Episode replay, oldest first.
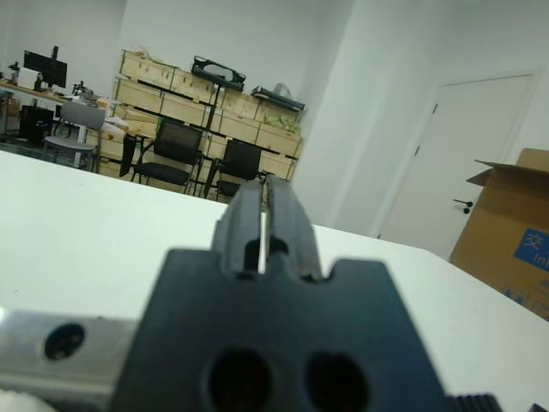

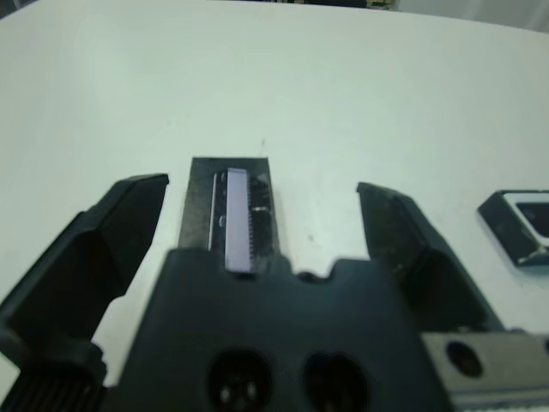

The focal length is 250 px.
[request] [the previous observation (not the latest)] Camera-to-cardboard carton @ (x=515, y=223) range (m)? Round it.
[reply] 1.5 metres
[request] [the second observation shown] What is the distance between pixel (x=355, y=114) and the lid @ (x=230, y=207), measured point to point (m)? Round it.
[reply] 0.2 metres
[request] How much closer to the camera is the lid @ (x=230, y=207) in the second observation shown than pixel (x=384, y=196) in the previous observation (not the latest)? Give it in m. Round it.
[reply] 2.8 metres
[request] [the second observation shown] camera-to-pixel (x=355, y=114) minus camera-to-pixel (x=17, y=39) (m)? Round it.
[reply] -0.1 metres
